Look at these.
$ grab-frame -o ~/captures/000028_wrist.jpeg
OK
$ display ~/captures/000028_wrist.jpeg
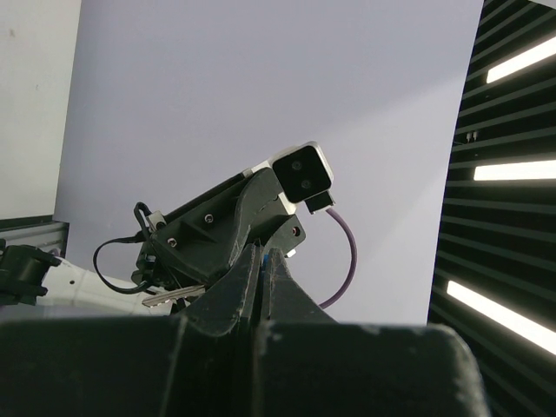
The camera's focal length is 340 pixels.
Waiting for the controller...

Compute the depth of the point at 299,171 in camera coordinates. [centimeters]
Close to 28.7 centimetres.
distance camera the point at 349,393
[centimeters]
About 3.0 centimetres from the camera.
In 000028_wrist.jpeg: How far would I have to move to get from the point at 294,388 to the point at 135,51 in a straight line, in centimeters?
Around 92.2 centimetres, point to point.
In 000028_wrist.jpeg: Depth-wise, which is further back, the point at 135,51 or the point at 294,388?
My answer is the point at 135,51.
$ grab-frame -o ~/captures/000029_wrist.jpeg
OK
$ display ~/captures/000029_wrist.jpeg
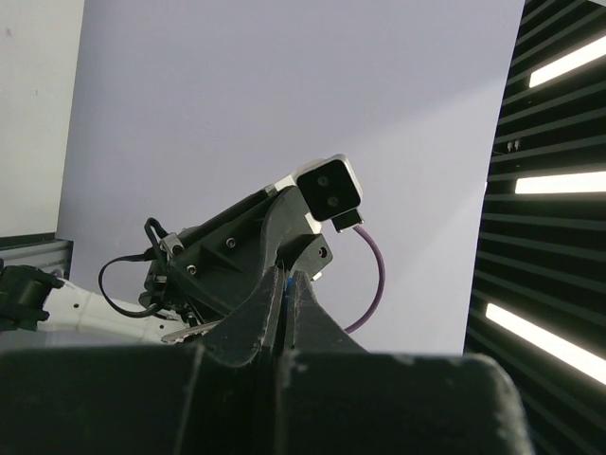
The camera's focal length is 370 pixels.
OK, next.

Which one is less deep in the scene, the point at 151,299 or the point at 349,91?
It's the point at 151,299.
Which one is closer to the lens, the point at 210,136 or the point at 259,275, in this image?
The point at 259,275 is the nearer one.
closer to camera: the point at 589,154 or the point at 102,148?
the point at 102,148
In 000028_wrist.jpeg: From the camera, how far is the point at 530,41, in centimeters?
Depth: 202.8 centimetres.
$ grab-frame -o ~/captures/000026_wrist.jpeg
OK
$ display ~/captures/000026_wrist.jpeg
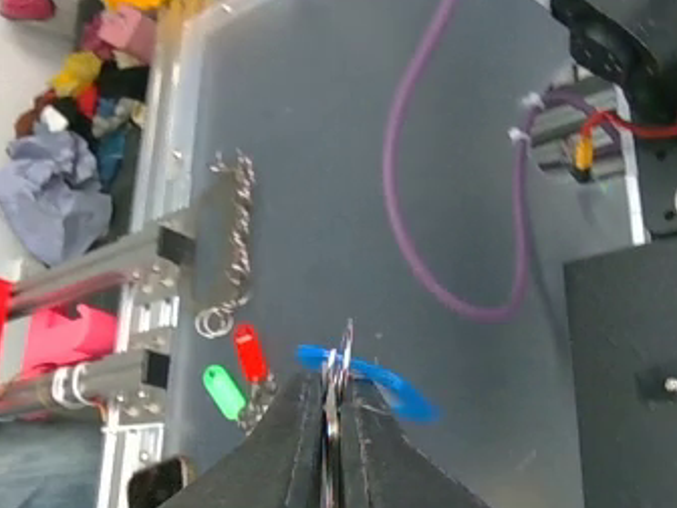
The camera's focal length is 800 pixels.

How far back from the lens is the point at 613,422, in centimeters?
Looks like 44.5 centimetres.
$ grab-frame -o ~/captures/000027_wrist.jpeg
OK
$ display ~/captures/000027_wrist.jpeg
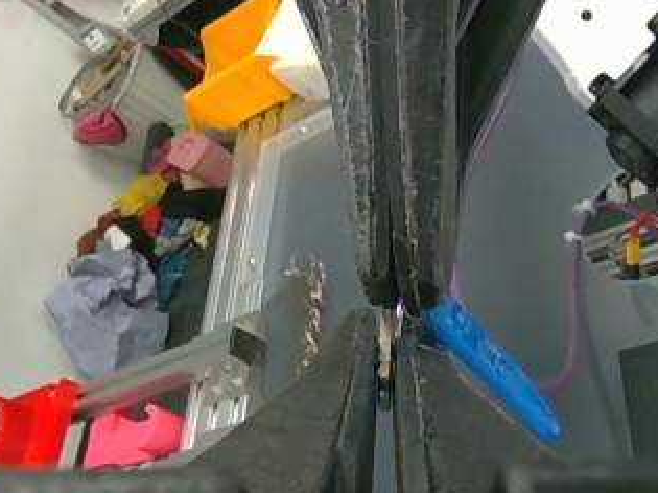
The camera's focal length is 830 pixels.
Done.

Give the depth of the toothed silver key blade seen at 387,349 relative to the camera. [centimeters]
I'd say 12.9 centimetres.
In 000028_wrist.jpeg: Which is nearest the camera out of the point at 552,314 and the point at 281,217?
The nearer one is the point at 281,217.
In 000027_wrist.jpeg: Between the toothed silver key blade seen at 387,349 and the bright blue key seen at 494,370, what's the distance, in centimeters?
roughly 1.8 centimetres
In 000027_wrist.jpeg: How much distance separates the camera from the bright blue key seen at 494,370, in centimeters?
Maybe 13.1 centimetres.
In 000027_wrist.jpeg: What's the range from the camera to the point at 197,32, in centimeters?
Maybe 142.9 centimetres.
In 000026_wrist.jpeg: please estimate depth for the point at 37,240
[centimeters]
Approximately 240.1 centimetres.
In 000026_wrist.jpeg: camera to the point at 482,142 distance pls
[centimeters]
57.2 centimetres, roughly.
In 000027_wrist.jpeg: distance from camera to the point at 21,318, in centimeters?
About 245.3 centimetres.
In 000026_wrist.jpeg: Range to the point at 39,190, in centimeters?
The depth is 232.8 centimetres.
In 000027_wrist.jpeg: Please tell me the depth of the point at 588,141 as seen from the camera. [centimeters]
64.2 centimetres from the camera.
